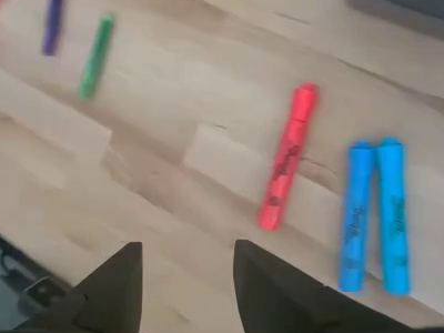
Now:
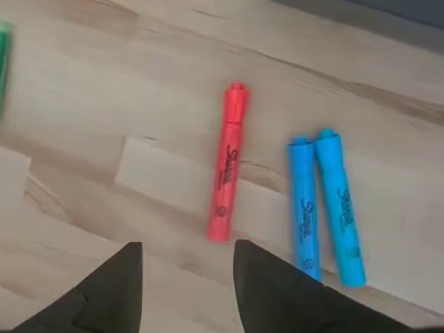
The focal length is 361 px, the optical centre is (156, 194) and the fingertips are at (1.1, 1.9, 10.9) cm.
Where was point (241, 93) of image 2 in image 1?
[310, 94]
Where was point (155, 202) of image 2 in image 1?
[216, 185]
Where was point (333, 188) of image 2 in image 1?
[388, 194]
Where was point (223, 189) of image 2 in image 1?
[277, 181]
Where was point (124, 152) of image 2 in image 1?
[195, 136]
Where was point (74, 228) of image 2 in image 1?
[141, 198]
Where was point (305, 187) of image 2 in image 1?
[360, 190]
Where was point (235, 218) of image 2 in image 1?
[287, 209]
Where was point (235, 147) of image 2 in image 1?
[297, 143]
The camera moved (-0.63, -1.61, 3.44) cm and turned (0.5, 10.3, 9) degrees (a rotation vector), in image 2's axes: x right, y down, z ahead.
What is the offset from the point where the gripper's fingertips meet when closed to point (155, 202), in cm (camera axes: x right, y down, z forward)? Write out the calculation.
Same point in image 1: (216, 185)
Lens distortion: small
With the camera's turn undone = (216, 185) rotated by (-0.5, -10.3, -9) degrees = (149, 184)
Parallax in y = 184 - 202 = -18 px
Pixels from centre = 184 - 194 = -10 px
Depth = (focal length * move down - pixels from centre * move ahead) / parallax = (361 * (-1.61) - (-10) * 3.44) / (-18) = (-581.21 - (-34.4)) / (-18) = -546.81 / (-18) = 30.4 cm
Right of the camera = (x - centre x) * depth / focal length = (155 - 156) * 30.4 / 361 = -0.1 cm
Down from the camera = (y - centre y) * depth / focal length = (202 - 194) * 30.4 / 361 = 0.7 cm
Offset = (right, down, depth) - fingertips = (-0.1, 0.7, 30.4) - (1.1, 1.9, 10.9) = (-1.2, -1.2, 19.5) cm
Would the fingertips close on that exact spot? no
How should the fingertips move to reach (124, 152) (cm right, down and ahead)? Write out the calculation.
Same point in image 1: (195, 136)
Lens distortion: small
With the camera's turn undone = (195, 136) rotated by (-0.5, -10.3, -9) degrees = (121, 139)
Parallax in y = 139 - 152 = -13 px
Pixels from centre = 139 - 194 = -55 px
Depth = (focal length * move down - pixels from centre * move ahead) / parallax = (361 * (-1.61) - (-55) * 3.44) / (-13) = (-581.21 - (-189.2)) / (-13) = -392.01 / (-13) = 30.2 cm
Right of the camera = (x - centre x) * depth / focal length = (124 - 156) * 30.2 / 361 = -2.7 cm
Down from the camera = (y - centre y) * depth / focal length = (152 - 194) * 30.2 / 361 = -3.5 cm
Offset = (right, down, depth) - fingertips = (-2.7, -3.5, 30.2) - (1.1, 1.9, 10.9) = (-3.8, -5.4, 19.3) cm
Would the fingertips close on that exact spot? no
